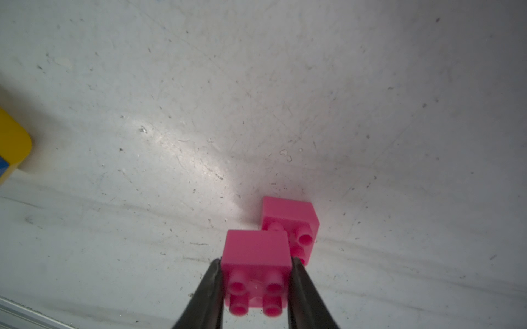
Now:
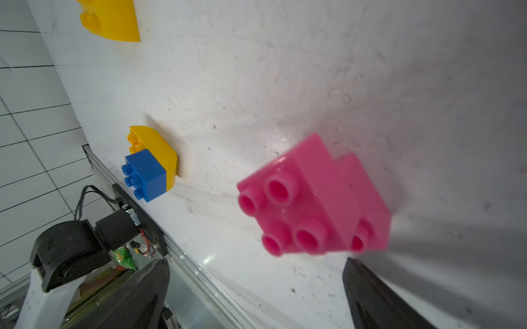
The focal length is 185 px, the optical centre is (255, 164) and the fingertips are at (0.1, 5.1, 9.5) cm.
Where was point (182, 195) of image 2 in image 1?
[17, 198]
